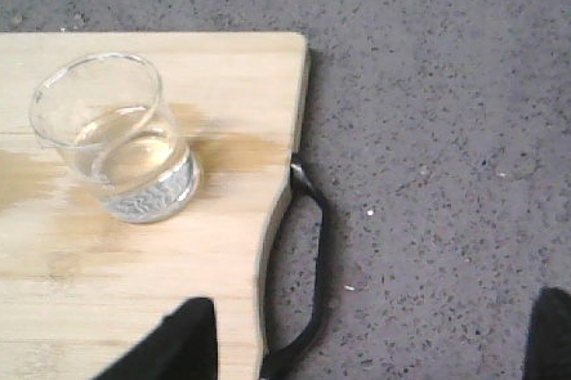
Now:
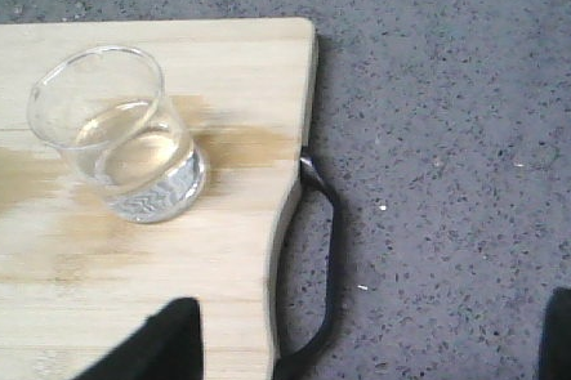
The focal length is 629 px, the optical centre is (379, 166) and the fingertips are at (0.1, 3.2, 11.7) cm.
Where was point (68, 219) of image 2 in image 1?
[63, 219]
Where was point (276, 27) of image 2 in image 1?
[269, 41]
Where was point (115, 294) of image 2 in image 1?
[107, 290]
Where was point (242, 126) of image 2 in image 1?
[235, 133]
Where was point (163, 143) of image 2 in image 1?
[158, 147]
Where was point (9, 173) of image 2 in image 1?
[7, 174]
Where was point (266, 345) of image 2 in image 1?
[254, 341]
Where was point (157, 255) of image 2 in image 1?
[150, 254]
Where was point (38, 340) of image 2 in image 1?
[30, 334]
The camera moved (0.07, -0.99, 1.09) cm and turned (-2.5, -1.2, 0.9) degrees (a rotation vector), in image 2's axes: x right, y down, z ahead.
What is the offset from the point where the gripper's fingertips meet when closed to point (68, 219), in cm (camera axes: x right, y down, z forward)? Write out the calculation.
Same point in image 1: (63, 219)
Lens distortion: small
Without the rotation = (63, 219) rotated by (2.5, 1.2, -0.9) degrees = (81, 196)
Parallax in y = 196 − 219 = -23 px
Pixels from centre = 196 − 166 = 30 px
Depth = (focal length × move down − pixels from centre × move ahead) ÷ parallax = (629 × (-0.99) − 30 × 1.09) ÷ (-23) = (-622.71 − 32.7) ÷ (-23) = -655.41 ÷ (-23) = 28.5 cm
Right of the camera ≈ -13.9 cm
Down from the camera ≈ 2.4 cm
Offset = (right, down, depth) − fingertips = (-13.9, 2.4, 28.5) − (0.1, 3.2, 11.7) = (-14.0, -0.8, 16.8) cm
Would closing now pinch that exact spot? no
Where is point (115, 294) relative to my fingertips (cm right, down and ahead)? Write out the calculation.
Same point in image 1: (107, 290)
Lens distortion: small
Without the rotation = (107, 290) rotated by (2.5, 1.2, -0.9) degrees = (126, 265)
Parallax in y = 265 − 294 = -29 px
Pixels from centre = 265 − 166 = 99 px
Depth = (focal length × move down − pixels from centre × move ahead) ÷ parallax = (629 × (-0.99) − 99 × 1.09) ÷ (-29) = (-622.71 − 107.91) ÷ (-29) = -730.62 ÷ (-29) = 25.2 cm
Right of the camera = (x − centre x) × depth ÷ focal length = (115 − 379) × 25.2 ÷ 629 = -10.6 cm
Down from the camera = (y − centre y) × depth ÷ focal length = (294 − 166) × 25.2 ÷ 629 = 5.1 cm
Offset = (right, down, depth) − fingertips = (-10.6, 5.1, 25.2) − (0.1, 3.2, 11.7) = (-10.7, 1.9, 13.5) cm
Would closing now pinch that exact spot? no
